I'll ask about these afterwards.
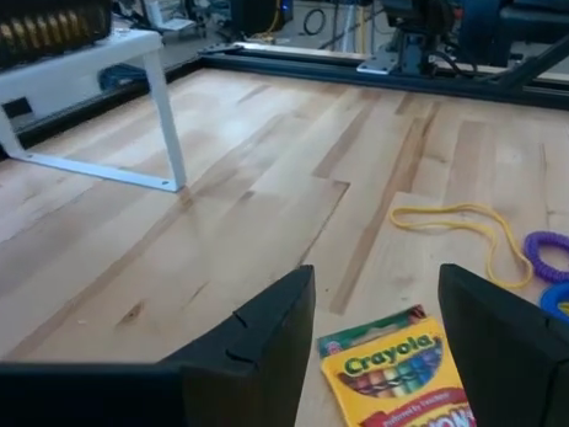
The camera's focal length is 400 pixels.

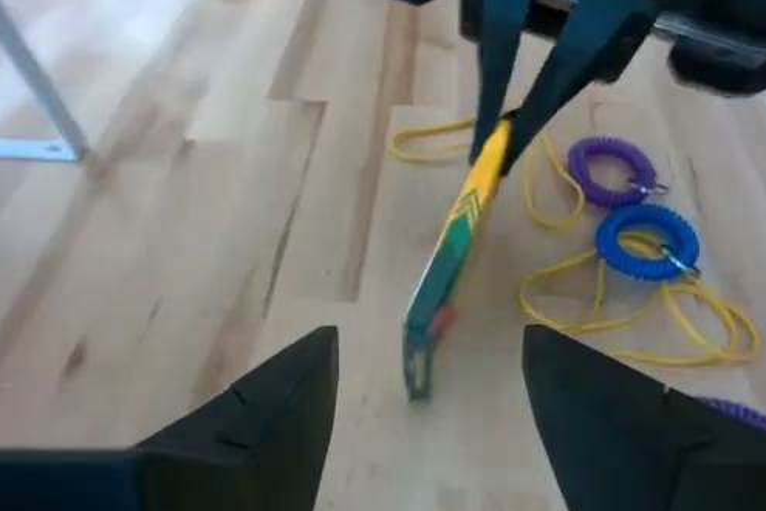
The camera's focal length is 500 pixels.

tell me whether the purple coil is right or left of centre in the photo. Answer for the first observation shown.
right
